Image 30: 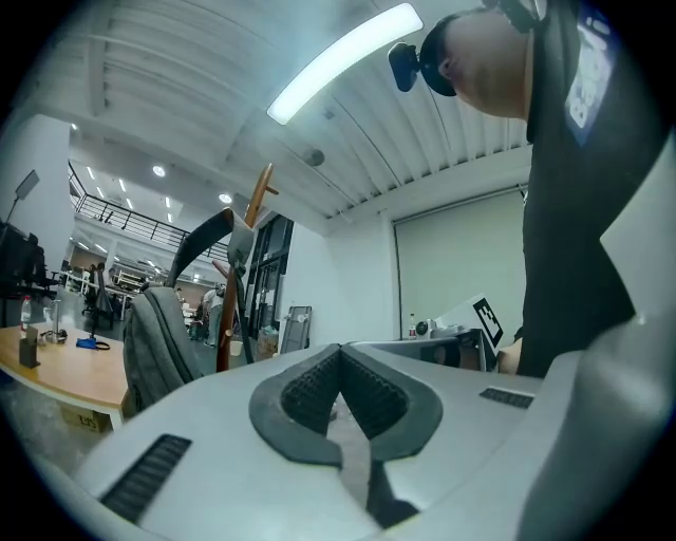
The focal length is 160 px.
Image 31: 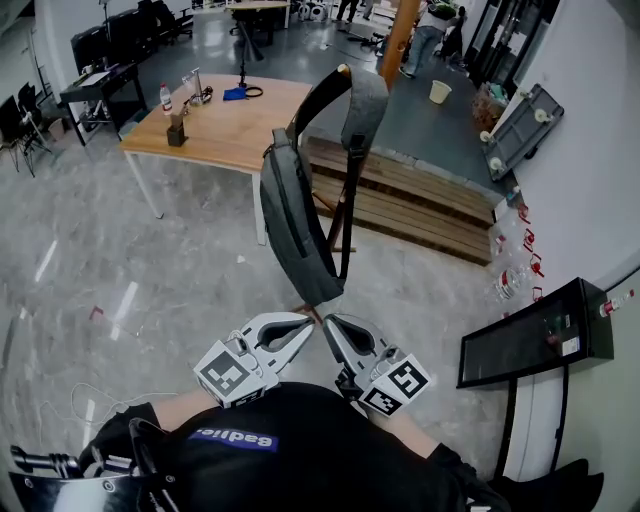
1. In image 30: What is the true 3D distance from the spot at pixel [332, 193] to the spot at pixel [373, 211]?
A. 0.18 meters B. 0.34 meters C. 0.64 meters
C
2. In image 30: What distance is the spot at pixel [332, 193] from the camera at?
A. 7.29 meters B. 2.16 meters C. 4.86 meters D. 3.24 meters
B
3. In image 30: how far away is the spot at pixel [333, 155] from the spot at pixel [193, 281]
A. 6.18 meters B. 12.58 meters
A
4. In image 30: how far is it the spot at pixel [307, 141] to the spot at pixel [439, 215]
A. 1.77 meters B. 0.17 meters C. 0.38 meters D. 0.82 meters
A
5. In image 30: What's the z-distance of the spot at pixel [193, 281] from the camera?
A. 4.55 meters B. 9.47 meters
A
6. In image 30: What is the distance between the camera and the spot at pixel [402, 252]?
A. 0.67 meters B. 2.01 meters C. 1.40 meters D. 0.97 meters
B
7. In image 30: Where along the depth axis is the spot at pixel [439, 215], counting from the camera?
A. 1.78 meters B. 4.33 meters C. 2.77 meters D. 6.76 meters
A
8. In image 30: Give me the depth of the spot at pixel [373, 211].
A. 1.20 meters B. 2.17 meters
B
